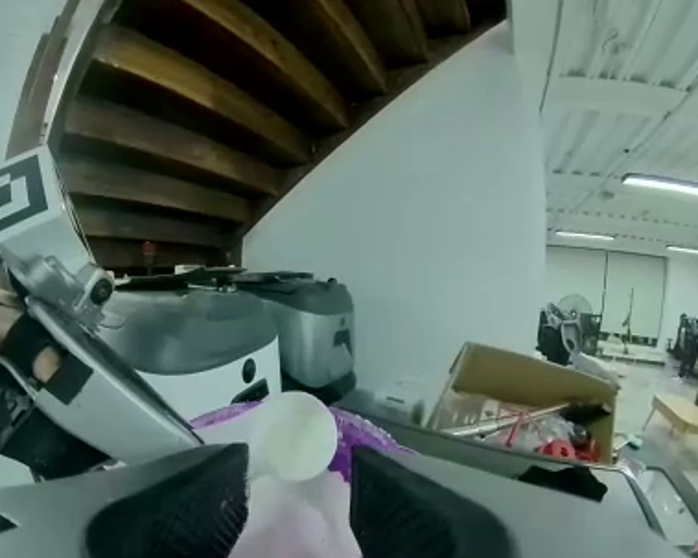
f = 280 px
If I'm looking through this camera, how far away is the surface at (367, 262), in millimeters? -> 1533 mm
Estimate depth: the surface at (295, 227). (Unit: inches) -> 66.3 in
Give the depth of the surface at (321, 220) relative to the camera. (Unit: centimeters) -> 161.9 cm
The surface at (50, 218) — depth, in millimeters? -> 79 mm
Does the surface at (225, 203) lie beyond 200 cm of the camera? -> no
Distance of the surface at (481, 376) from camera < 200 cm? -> yes
